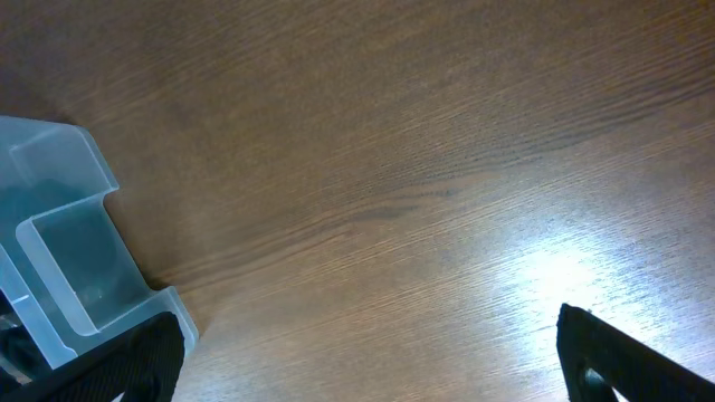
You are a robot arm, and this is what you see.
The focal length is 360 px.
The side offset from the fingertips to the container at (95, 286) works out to 0.210 m to the left.
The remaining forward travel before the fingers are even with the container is 0.161 m.
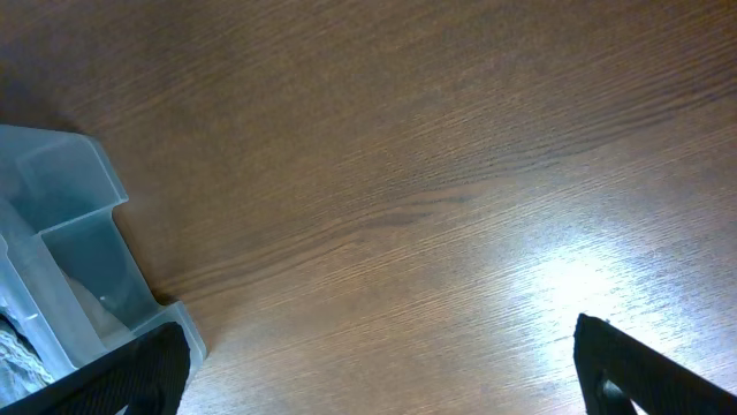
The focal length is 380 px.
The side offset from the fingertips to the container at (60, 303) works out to 0.187 m to the left.
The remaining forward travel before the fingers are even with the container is 0.108 m.
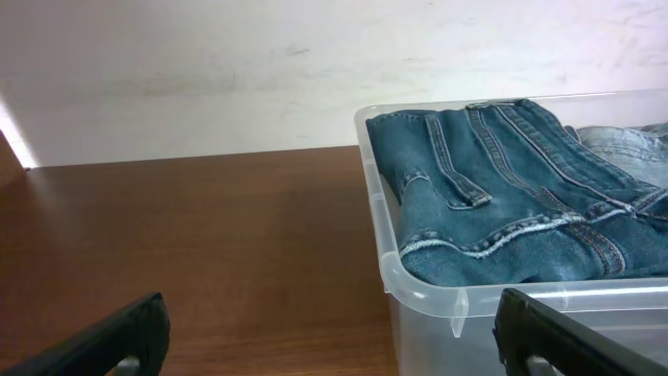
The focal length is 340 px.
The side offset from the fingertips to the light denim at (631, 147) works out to 0.279 m to the right.
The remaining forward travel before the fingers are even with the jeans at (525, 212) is 0.112 m.
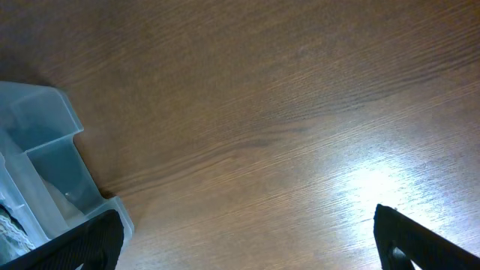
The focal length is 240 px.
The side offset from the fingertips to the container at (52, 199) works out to 0.196 m to the left.
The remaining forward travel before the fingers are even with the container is 0.130 m.
